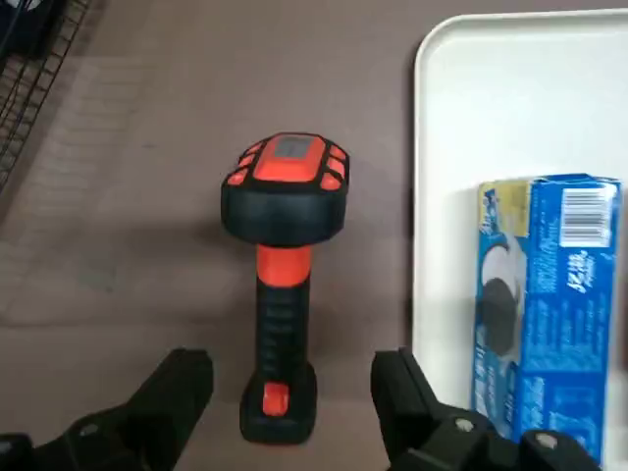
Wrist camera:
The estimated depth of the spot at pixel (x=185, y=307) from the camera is 293 millimetres.
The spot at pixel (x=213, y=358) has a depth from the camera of 296 millimetres.
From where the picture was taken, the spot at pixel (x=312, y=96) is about 271 millimetres away.
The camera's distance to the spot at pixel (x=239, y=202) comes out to 191 millimetres.
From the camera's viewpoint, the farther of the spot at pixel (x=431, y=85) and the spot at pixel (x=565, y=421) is the spot at pixel (x=431, y=85).
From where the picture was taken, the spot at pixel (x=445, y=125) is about 267 millimetres away.
